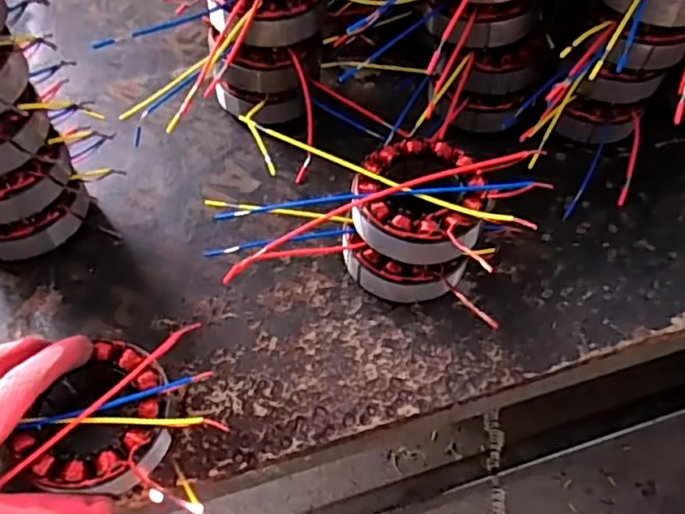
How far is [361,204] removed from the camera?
385mm

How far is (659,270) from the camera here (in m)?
0.45

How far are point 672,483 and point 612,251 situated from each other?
60.7 cm

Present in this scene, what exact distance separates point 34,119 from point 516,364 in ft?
1.11

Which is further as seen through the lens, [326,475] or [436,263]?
[326,475]

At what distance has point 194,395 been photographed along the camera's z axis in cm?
39.0

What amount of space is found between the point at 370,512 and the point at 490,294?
0.42 m

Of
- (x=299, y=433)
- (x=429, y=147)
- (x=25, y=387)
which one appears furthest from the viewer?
(x=429, y=147)

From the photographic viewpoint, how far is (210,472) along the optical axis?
1.191ft

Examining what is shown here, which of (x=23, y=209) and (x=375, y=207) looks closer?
(x=375, y=207)

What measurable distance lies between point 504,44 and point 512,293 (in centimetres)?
18.8

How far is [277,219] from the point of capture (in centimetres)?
47.0

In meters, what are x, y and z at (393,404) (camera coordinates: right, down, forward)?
(0.032, 0.093, 0.387)

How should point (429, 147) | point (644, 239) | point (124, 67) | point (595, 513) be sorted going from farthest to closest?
1. point (595, 513)
2. point (124, 67)
3. point (644, 239)
4. point (429, 147)

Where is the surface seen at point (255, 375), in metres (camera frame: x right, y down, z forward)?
(-0.056, 0.076, 0.398)

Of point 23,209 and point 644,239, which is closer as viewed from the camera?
point 23,209

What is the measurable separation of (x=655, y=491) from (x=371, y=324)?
69.0 centimetres

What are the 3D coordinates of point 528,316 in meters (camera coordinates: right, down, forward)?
(0.128, 0.041, 0.425)

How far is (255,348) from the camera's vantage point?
40.9cm

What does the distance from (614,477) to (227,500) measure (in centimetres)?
55.1

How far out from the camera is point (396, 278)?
402 mm

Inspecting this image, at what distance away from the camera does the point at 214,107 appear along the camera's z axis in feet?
1.73

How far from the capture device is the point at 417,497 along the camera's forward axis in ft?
2.45
